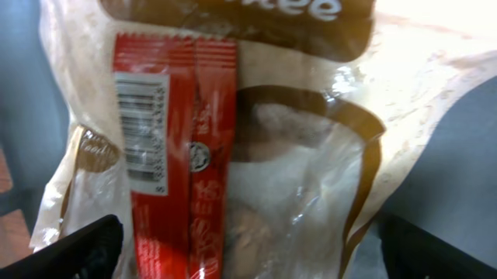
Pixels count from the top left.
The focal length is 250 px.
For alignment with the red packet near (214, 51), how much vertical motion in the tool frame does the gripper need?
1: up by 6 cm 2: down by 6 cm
1
